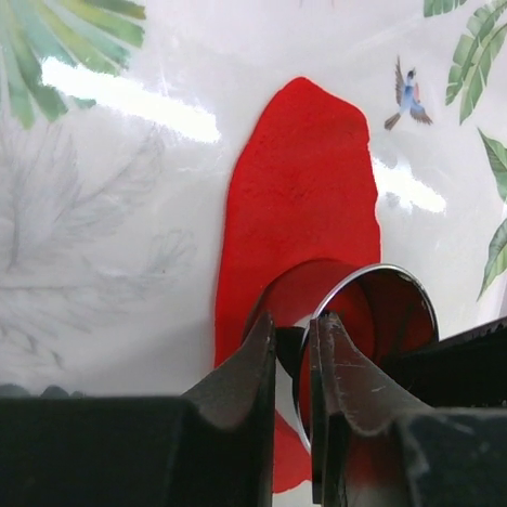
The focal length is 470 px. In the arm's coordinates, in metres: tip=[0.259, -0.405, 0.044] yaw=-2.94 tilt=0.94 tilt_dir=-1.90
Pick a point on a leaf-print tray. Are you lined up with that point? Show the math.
Leaf-print tray: pixel (44, 119)
Where the gripper would land if lowered straight down: (295, 319)
Offset right in the picture ≈ -0.068 m
Offset up in the picture ≈ 0.059 m
Picture right, in the arm's axes = (cos(yaw), sin(yaw)) = (cos(-2.94), sin(-2.94)) = (-0.980, -0.200)
Picture up, in the arm's axes = (-sin(yaw), cos(yaw)) = (0.200, -0.980)
Move = offset right × picture right + offset up × picture up = -0.068 × (-0.980, -0.200) + 0.059 × (0.200, -0.980) = (0.078, -0.044) m
New position = tip + move = (0.259, -0.405) + (0.078, -0.044) = (0.337, -0.449) m
Distance to move = √(0.078² + (-0.044)²) = 0.090 m
Lined up (within 0.02 m)? 0.090 ≥ 0.02, so no
